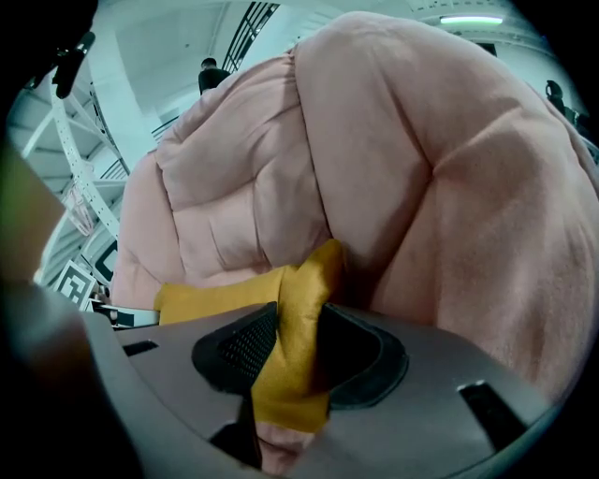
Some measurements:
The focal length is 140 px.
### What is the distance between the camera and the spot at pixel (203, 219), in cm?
about 26.8 cm

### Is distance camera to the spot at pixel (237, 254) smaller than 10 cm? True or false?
false

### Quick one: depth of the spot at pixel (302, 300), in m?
about 0.096 m

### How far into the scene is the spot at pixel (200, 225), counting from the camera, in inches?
about 10.6 in

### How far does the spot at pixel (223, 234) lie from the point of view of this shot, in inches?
about 10.2 in

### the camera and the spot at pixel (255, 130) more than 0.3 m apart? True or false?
false

